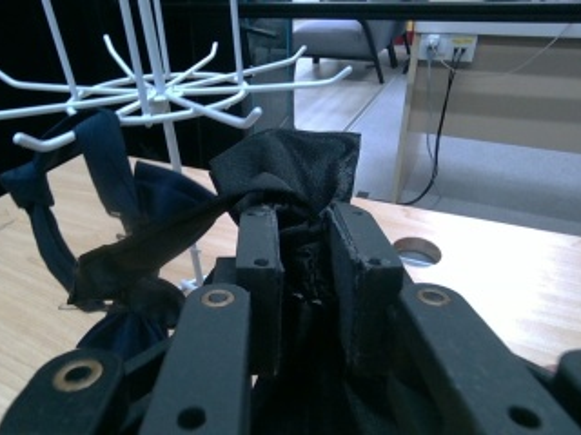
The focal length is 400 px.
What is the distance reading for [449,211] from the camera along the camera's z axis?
1.595 metres

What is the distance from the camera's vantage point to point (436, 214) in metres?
0.469

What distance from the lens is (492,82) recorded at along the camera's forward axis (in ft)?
4.177

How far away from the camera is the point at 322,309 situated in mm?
90

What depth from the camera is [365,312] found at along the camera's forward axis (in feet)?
0.251

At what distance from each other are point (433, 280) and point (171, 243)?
31.5cm

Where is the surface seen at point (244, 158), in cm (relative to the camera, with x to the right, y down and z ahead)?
(-1.5, -1.9, 12.5)

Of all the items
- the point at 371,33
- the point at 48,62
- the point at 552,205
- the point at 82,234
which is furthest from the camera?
the point at 371,33

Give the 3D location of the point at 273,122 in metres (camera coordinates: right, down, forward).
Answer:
(-0.088, -0.473, 1.957)

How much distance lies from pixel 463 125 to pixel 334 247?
145.4cm

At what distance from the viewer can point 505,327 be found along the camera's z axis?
0.331 meters

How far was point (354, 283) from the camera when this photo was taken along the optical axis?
0.250 feet

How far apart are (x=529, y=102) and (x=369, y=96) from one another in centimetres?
162.5

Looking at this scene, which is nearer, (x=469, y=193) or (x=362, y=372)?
(x=362, y=372)

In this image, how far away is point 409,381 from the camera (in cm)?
6.9

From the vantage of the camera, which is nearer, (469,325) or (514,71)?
(469,325)

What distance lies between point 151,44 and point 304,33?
2897mm

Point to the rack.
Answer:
(151, 89)
